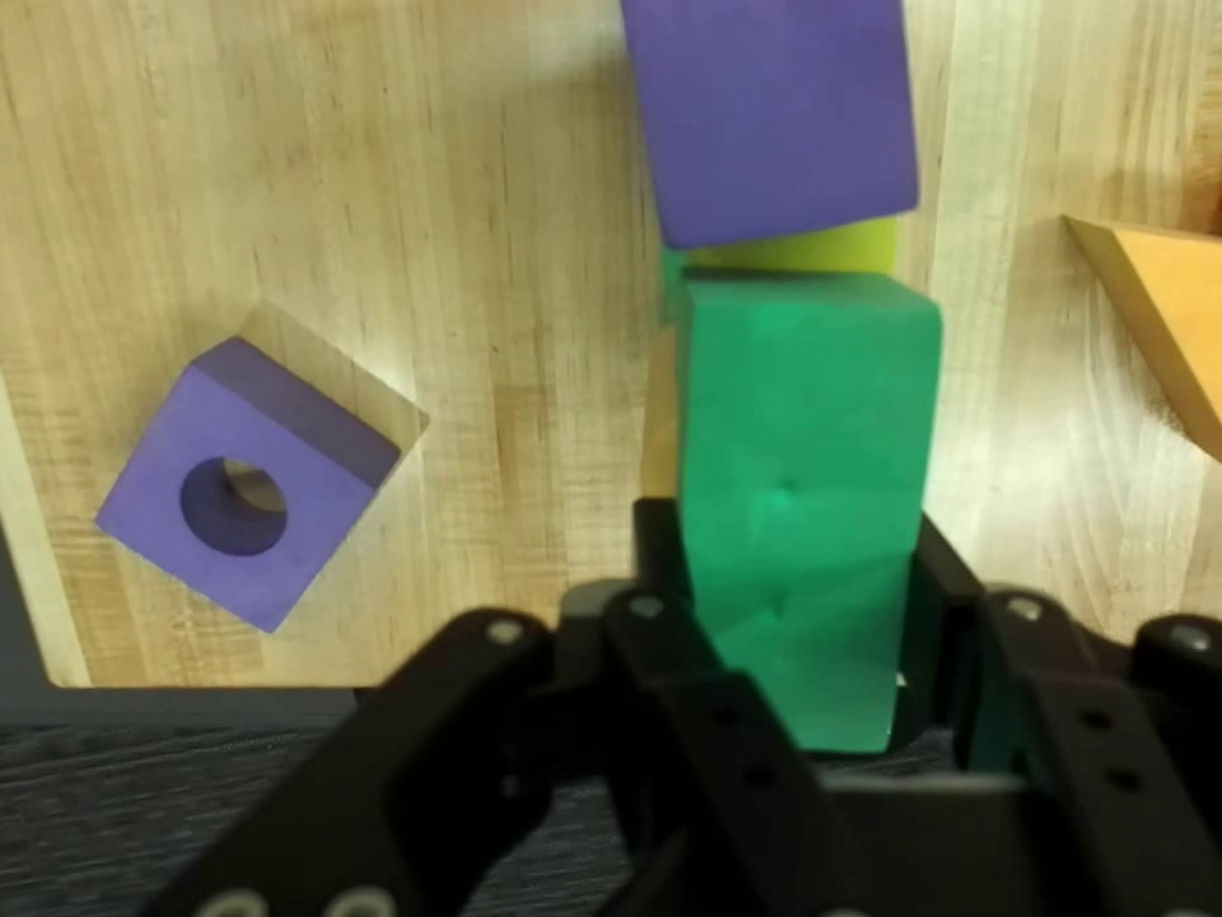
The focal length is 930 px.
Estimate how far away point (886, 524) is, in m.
0.147
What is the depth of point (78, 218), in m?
0.333
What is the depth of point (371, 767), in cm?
9.3
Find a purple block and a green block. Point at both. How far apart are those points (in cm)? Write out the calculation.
Purple block: at (246, 552), depth ≈ 33.9 cm
Green block: at (806, 345), depth ≈ 14.0 cm
Gap across the image ≈ 17.0 cm
Depth gap = 33.9 - 14.0 = 19.9 cm
Total distance = √(gap across the image² + depth gap²) = √(17.0² + 19.9²) = 26.2 cm
